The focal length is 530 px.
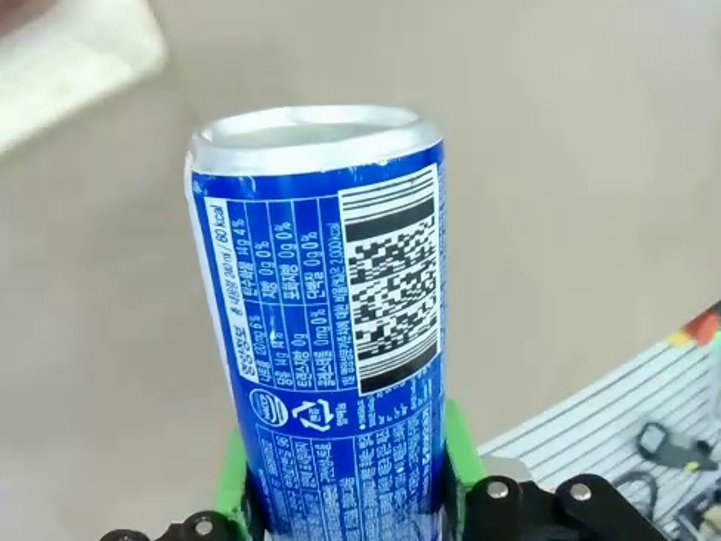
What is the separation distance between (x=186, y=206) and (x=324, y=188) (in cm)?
25.1

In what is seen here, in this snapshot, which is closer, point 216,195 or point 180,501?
point 216,195

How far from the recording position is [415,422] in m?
0.106

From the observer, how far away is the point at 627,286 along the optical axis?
1.391 ft

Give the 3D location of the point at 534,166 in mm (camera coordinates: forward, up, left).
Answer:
(365, 75, -125)

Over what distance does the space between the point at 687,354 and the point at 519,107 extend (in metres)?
0.517

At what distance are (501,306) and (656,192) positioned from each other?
17.4 centimetres

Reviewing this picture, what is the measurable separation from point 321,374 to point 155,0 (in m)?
0.270

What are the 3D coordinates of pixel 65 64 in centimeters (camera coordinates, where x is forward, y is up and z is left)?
(25.7, 12.0, 16.6)

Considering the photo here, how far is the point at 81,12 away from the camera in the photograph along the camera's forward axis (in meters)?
0.253

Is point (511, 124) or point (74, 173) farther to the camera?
point (511, 124)

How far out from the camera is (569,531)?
91mm

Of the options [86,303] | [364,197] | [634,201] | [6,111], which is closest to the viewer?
[364,197]

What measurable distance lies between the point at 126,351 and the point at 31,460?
125 millimetres

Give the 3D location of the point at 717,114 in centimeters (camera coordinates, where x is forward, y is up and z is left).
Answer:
(40.2, 14.7, -32.9)

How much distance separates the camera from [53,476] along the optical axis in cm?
33.6

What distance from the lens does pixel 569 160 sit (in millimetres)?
372

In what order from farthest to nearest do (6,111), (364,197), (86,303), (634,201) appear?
(634,201), (86,303), (6,111), (364,197)

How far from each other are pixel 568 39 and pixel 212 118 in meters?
0.253

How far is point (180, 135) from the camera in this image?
0.298 metres

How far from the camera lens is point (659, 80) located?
1.226ft

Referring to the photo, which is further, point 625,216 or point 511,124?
point 625,216

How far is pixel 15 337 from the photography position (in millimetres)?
302
